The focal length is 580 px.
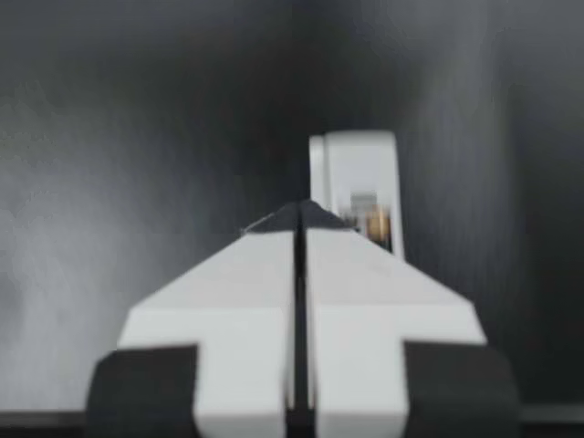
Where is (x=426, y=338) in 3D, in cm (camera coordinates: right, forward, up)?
(1.5, 6.4, -1.2)

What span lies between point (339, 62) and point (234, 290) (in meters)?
0.375

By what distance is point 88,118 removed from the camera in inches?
16.25

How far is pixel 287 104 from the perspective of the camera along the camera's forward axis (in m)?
0.411

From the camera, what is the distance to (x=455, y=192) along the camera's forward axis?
376 millimetres

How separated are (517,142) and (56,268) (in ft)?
1.024

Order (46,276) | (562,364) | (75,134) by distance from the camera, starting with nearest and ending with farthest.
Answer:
(562,364) < (46,276) < (75,134)

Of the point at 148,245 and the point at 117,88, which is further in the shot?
the point at 117,88

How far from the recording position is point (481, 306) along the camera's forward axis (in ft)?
1.126

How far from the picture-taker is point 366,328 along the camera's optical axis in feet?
0.214

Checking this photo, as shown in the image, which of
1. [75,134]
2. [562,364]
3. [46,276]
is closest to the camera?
[562,364]

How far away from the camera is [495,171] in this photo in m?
0.382

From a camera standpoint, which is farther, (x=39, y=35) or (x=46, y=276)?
(x=39, y=35)

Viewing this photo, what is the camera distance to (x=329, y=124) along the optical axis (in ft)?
1.321

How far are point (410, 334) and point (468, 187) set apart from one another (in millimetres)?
332

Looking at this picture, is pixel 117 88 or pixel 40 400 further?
pixel 117 88

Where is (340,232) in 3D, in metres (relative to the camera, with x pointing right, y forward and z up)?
(0.009, 0.100, -0.001)

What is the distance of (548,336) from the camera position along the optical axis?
33.6cm

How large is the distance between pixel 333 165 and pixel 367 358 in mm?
302

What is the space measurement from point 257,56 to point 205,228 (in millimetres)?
144

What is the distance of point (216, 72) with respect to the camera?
42.7 centimetres

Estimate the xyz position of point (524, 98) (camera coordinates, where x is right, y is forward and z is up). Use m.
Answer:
(0.164, 0.405, 0.090)

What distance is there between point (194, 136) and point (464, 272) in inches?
7.88
